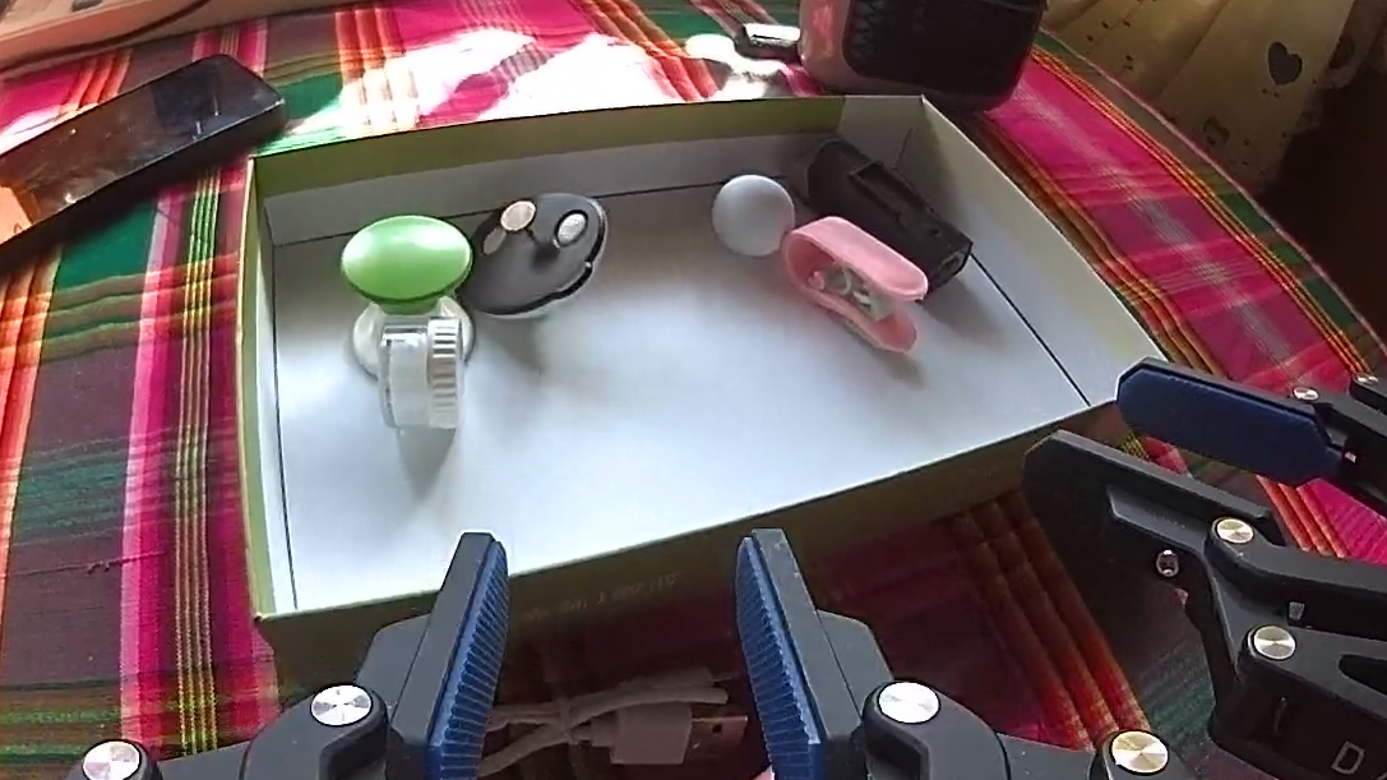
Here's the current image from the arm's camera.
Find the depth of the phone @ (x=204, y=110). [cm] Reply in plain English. From the lens, the phone @ (x=204, y=110) is about 26.7 centimetres away.
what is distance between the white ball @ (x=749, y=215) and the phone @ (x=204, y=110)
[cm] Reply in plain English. The estimated distance from the phone @ (x=204, y=110) to the white ball @ (x=749, y=215) is 21.1 centimetres.
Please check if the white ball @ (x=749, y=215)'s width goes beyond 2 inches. no
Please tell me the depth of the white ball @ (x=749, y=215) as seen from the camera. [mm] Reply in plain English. The range from the camera to the white ball @ (x=749, y=215) is 237 millimetres.
